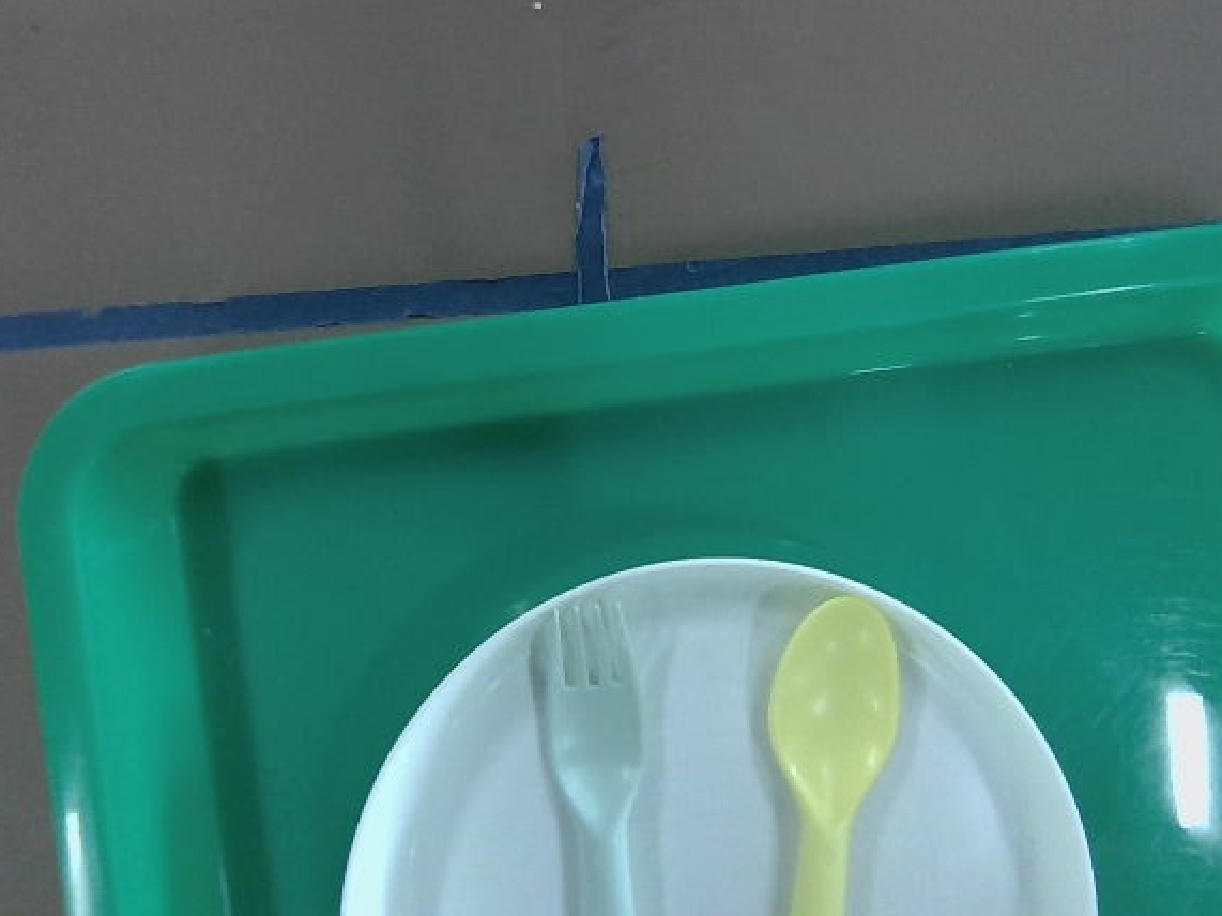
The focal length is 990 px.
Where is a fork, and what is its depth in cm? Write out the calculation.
Location: (593, 728)
Opposite edges: (548, 762), (641, 755)
Size in the image = sqrt((641 - 548)**2 + (762 - 755)**2) = 93 px
Actual size ~ 2.4 cm
Distance from the camera = focal length * actual size / size in the image = 990 * 2.4 / 93 = 25.5 cm
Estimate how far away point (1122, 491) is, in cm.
26.8
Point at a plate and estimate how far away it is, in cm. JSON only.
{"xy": [968, 825], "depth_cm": 25.8}
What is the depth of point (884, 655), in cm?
25.0
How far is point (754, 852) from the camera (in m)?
0.26
